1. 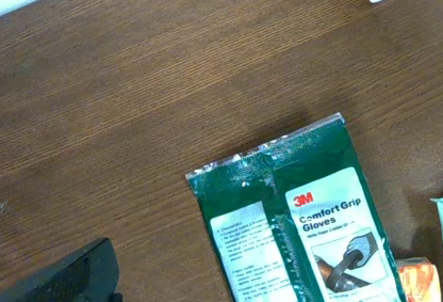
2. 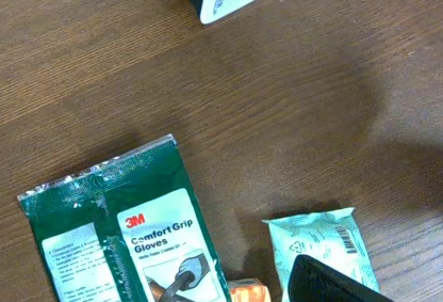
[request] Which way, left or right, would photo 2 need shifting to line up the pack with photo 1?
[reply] right
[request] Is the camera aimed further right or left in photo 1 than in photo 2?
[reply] left
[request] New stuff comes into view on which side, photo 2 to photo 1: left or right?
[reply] left
